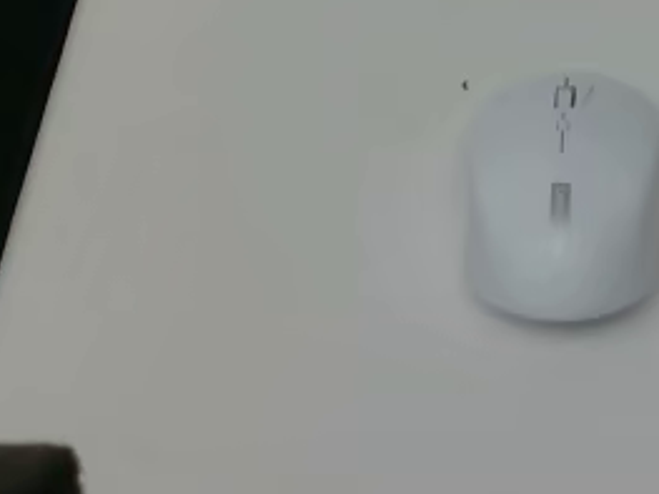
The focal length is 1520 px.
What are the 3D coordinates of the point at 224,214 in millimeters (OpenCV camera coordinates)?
(-33, -11, 493)

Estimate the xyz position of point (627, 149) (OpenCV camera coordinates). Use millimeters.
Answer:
(92, -30, 464)

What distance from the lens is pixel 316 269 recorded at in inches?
18.71

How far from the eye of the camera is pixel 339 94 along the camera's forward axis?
0.518 meters

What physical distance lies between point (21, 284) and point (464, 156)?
142 mm

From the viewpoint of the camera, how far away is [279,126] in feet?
1.684

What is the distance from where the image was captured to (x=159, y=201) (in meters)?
0.500

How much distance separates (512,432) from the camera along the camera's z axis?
43.1 centimetres

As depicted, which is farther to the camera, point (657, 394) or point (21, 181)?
point (21, 181)

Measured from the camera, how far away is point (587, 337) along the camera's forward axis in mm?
446

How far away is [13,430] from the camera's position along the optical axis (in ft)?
1.497

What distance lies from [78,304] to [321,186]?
0.269 ft

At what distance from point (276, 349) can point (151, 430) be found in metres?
0.041

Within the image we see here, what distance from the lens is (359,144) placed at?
504 mm

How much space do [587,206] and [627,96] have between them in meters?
0.053

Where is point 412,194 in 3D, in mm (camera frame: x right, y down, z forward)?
(26, -17, 488)

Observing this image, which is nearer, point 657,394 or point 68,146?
point 657,394

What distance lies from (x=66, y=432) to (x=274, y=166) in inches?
4.23

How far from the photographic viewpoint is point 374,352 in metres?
0.454

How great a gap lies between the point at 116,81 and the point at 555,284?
17.9 centimetres
